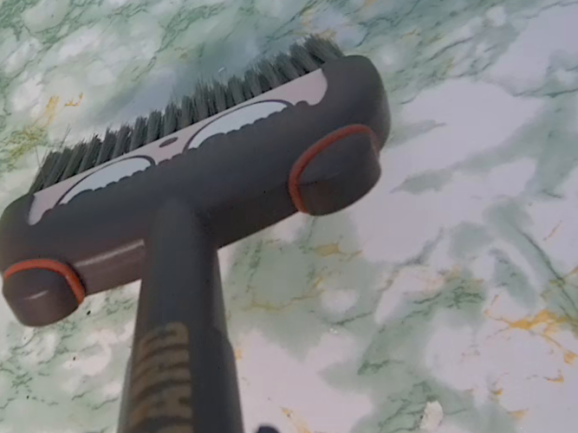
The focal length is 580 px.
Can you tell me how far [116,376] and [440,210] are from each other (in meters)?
0.168

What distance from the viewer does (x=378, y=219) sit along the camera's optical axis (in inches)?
10.48

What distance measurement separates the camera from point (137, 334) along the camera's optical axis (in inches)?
4.46

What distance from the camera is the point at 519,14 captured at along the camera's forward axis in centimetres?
26.1

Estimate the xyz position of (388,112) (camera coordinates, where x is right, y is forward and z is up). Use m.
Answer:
(0.029, 0.185, 0.031)

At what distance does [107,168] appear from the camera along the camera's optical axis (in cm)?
18.1

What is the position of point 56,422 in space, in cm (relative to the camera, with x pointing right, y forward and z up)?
(-12.0, 29.7, -9.8)

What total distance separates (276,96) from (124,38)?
0.170m

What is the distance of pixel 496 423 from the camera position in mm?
247

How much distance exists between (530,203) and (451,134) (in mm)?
38

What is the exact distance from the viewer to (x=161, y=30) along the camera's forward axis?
0.307 metres

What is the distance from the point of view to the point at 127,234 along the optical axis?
0.548ft

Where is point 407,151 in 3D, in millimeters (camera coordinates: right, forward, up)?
(48, 266, 28)

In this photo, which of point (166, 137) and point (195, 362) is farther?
point (166, 137)

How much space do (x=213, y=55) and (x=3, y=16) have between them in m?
0.160

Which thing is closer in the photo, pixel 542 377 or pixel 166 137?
pixel 166 137

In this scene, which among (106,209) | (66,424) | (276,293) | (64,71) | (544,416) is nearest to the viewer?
(106,209)

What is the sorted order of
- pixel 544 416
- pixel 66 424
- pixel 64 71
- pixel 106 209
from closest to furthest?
1. pixel 106 209
2. pixel 544 416
3. pixel 66 424
4. pixel 64 71

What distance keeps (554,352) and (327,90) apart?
0.132 metres

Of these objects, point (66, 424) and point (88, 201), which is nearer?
point (88, 201)

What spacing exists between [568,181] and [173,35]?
19.0 cm

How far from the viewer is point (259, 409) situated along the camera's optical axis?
0.886 ft

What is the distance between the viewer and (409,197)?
0.264 meters
